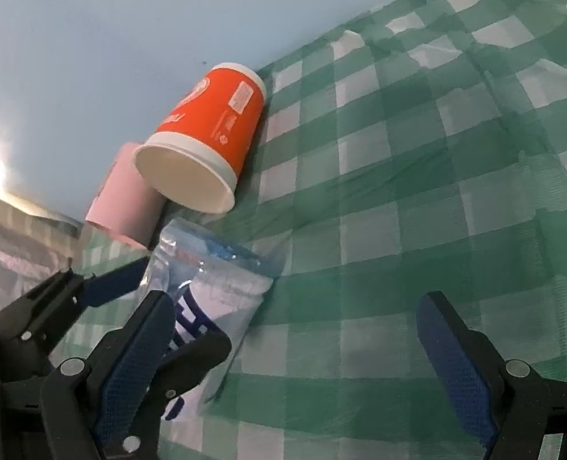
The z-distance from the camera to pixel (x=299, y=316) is 19 cm.
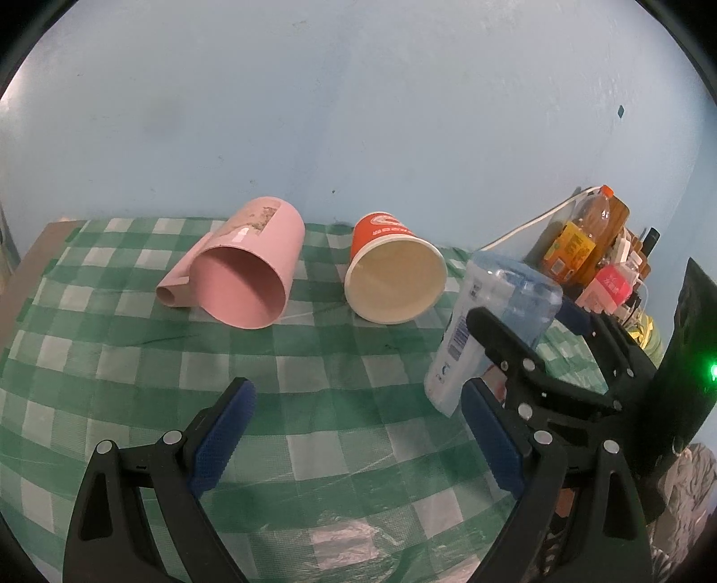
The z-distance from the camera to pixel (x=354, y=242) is 27 cm.
